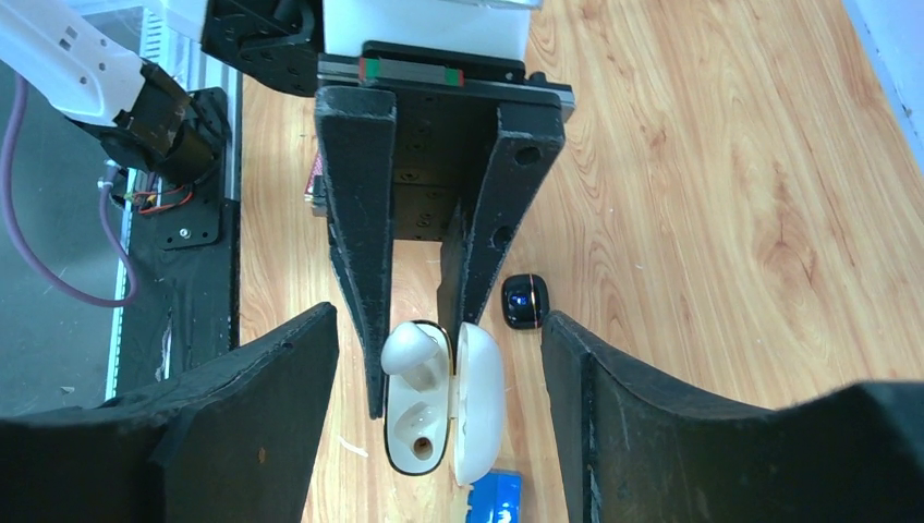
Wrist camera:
Straight-line range from the fingertips to the charging case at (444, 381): 0.03 m.
